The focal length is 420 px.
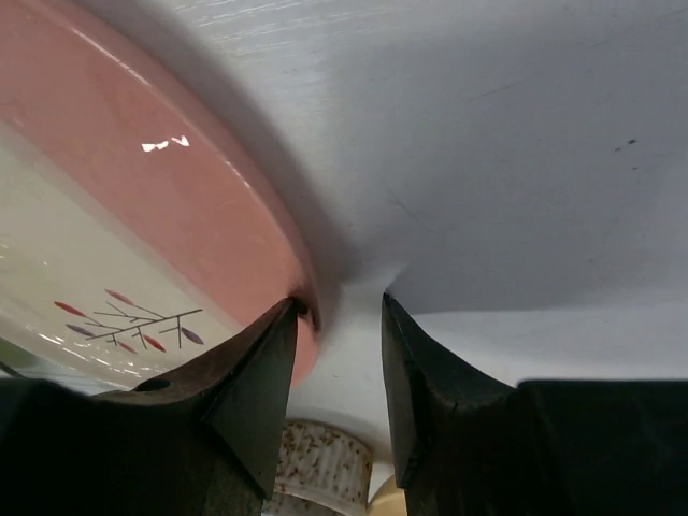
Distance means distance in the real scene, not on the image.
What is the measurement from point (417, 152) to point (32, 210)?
0.135 metres

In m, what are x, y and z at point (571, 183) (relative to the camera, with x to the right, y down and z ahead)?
(0.052, -0.017, 0.099)

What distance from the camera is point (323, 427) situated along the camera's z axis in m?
0.237

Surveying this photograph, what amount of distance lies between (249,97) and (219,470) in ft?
0.267

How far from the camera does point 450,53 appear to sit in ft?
0.278

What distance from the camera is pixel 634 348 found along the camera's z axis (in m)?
0.134

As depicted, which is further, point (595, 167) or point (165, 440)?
point (595, 167)

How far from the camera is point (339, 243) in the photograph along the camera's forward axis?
13.2 centimetres

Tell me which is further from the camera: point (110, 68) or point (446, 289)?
point (446, 289)

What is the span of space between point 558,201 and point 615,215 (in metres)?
0.014

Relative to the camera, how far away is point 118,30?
9.7 cm

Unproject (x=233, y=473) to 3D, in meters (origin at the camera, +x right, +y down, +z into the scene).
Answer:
(-0.021, 0.039, 0.076)

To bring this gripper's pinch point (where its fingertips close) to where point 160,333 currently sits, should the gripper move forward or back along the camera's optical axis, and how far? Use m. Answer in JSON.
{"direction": "forward", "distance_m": 0.041}

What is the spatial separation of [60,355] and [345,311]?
0.180 meters

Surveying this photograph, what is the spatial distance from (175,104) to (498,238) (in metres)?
0.090

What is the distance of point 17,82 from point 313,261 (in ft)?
0.305

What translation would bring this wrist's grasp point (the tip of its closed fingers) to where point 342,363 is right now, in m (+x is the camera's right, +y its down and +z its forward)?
(0.001, 0.029, 0.036)

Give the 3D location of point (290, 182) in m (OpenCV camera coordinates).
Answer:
(-0.017, -0.021, 0.119)

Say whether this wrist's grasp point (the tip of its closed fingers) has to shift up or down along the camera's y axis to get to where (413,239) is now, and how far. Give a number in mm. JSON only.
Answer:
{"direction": "up", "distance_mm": 23}

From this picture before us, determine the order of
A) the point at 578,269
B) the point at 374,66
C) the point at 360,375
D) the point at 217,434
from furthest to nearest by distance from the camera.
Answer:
1. the point at 360,375
2. the point at 578,269
3. the point at 374,66
4. the point at 217,434

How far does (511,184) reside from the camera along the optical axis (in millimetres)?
103

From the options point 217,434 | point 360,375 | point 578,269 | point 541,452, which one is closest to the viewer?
point 541,452

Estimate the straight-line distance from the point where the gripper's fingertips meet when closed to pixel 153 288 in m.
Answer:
0.075

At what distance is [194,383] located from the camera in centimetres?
7.6

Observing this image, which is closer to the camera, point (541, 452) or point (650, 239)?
point (541, 452)

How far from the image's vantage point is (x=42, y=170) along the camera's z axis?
130 millimetres

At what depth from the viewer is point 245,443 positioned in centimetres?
8.3
